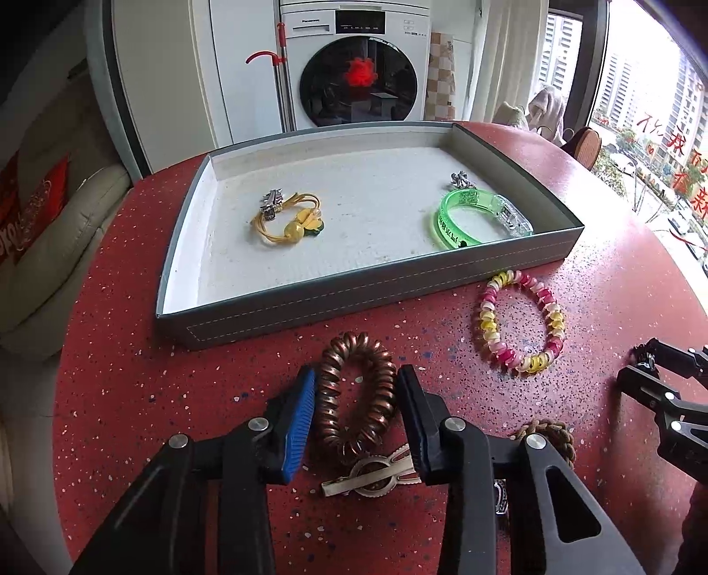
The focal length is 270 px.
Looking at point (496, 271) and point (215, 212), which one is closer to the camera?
point (496, 271)

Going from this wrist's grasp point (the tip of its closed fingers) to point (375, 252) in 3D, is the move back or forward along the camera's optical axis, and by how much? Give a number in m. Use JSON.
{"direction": "forward", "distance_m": 0.044}

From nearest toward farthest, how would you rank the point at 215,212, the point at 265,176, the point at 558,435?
the point at 558,435 → the point at 215,212 → the point at 265,176

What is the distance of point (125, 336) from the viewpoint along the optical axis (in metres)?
0.143

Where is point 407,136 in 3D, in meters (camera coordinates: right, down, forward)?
(0.058, -0.191, 0.270)

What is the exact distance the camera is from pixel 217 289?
16.1 centimetres

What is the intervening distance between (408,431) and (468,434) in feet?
0.077

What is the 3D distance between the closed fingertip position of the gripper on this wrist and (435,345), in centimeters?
4.4

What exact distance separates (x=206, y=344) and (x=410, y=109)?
4.162 ft

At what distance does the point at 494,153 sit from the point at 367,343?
24.2 cm

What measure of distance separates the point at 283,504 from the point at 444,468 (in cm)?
7.8

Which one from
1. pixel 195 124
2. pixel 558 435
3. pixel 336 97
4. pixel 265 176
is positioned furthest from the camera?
pixel 336 97

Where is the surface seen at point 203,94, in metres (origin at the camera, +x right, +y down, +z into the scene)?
(-0.454, -0.614, 0.534)

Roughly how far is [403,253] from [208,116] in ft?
2.747

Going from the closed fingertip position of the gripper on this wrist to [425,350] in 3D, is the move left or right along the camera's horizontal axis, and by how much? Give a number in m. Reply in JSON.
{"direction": "right", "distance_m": 0.036}

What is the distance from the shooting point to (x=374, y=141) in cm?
26.7

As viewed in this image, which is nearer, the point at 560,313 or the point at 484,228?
the point at 560,313

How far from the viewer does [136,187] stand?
28.2 centimetres

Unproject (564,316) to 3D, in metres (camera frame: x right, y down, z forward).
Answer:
(0.143, 0.009, 0.148)

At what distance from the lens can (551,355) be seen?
0.407ft

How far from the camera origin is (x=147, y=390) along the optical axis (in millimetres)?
122

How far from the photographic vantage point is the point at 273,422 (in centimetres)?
8.0

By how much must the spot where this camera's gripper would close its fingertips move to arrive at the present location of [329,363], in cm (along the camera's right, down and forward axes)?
(-1.2, -0.6, -0.6)

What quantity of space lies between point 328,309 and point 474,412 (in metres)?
0.090

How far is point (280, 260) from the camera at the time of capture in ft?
0.565

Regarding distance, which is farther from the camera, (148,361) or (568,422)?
(148,361)

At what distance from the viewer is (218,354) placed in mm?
136
